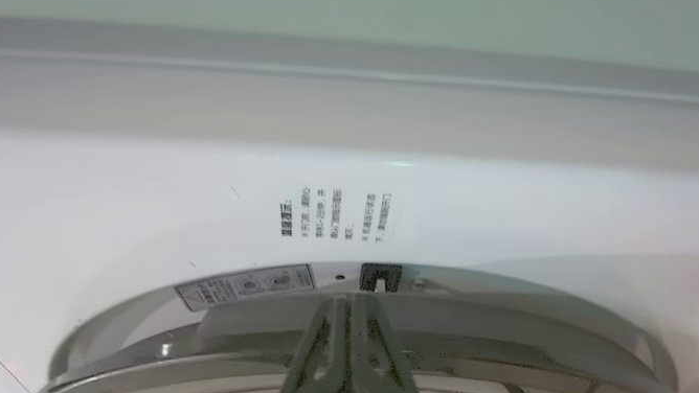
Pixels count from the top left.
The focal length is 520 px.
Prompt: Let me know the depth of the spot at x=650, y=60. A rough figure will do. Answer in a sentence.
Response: I'd say 18cm.

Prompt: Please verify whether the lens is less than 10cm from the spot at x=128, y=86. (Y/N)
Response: N

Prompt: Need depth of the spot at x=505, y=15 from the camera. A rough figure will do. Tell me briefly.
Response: Estimated at 16cm.

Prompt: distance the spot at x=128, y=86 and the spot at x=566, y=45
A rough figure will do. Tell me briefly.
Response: Approximately 15cm.

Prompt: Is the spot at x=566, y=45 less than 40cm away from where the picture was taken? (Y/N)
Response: Y

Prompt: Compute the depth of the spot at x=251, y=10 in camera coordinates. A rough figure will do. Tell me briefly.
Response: Approximately 16cm.

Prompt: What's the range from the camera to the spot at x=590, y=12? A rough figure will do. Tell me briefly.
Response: 16cm from the camera.

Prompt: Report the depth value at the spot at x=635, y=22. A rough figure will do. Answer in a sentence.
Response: I'd estimate 17cm.

